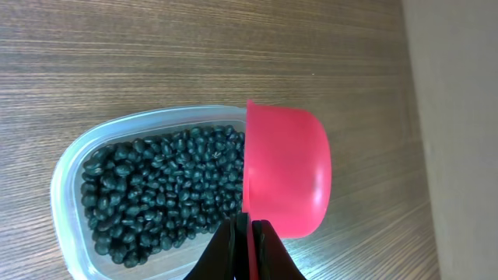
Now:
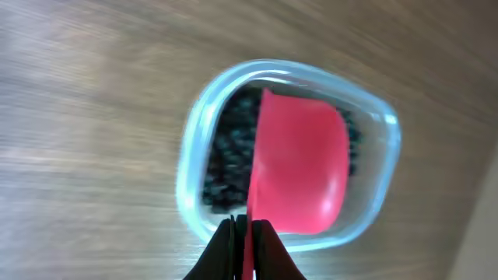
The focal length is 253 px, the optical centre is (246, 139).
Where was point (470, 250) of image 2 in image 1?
[436, 187]
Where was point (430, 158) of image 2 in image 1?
[354, 124]
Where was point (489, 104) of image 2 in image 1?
[385, 58]
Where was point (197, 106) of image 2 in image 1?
[48, 187]
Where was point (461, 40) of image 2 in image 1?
[329, 18]
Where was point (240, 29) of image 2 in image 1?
[105, 94]
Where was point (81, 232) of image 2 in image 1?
out of view
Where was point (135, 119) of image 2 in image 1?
[31, 212]
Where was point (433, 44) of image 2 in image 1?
[304, 31]
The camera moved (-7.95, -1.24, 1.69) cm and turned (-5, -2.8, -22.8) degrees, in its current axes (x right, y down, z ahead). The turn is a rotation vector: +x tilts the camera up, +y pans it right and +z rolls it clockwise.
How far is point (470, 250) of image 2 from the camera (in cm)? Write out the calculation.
Same point in image 1: (436, 187)
Lens distortion: small
Without the rotation = (436, 187) rotated by (5, 2.8, 22.8) degrees = (421, 239)
Shift in x = 421 - 470 = -49 px
Pixels from centre = 421 - 246 = 175 px
Depth = (focal length * move right - pixels from centre * move ahead) / shift = (253 * (-7.95) - 175 * 1.69) / (-49) = (-2011.35 - 295.75) / (-49) = -2307.1 / (-49) = 47.1 cm
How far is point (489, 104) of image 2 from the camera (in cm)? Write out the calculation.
Same point in image 1: (385, 58)
Lens distortion: small
Without the rotation = (385, 58) rotated by (5, 2.8, 22.8) degrees = (431, 98)
Shift in x = 431 - 489 = -58 px
Pixels from centre = 431 - 246 = 185 px
Depth = (focal length * move right - pixels from centre * move ahead) / shift = (253 * (-7.95) - 185 * 1.69) / (-58) = (-2011.35 - 312.65) / (-58) = -2324 / (-58) = 40.1 cm
